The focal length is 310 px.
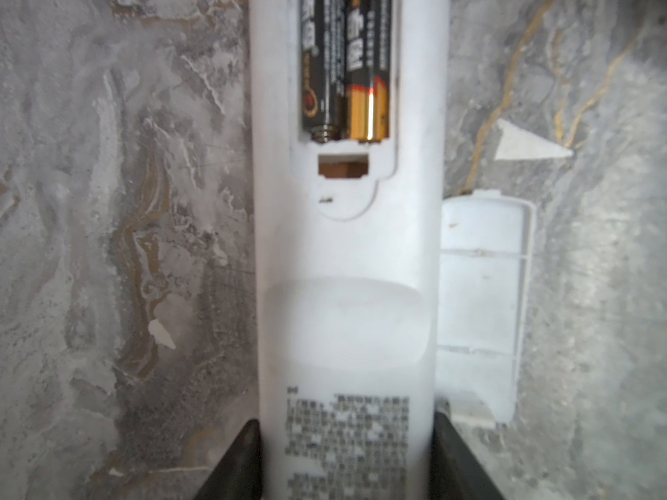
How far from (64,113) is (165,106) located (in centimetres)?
4.3

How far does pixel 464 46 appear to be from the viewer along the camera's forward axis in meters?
0.084

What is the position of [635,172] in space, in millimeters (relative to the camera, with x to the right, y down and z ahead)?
(76, -18, 77)

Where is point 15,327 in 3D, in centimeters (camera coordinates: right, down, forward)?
(-13.3, 3.0, 13.5)

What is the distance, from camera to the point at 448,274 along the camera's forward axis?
90mm

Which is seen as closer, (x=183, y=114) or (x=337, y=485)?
(x=337, y=485)

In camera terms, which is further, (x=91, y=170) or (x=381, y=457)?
(x=91, y=170)

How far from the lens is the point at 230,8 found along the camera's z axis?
0.099m

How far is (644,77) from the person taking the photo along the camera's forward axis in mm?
75

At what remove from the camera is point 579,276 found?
82 millimetres

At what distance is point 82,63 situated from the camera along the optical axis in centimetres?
11.4

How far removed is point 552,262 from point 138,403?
5.90 inches

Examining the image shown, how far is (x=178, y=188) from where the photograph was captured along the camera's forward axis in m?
0.109

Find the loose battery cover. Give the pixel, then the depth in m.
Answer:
[482,305], 0.088 m

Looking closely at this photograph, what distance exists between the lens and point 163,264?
0.114 metres

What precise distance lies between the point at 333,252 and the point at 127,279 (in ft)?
0.288

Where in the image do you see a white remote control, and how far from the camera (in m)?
(347, 256), 0.075 m

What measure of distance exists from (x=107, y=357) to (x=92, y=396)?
19mm
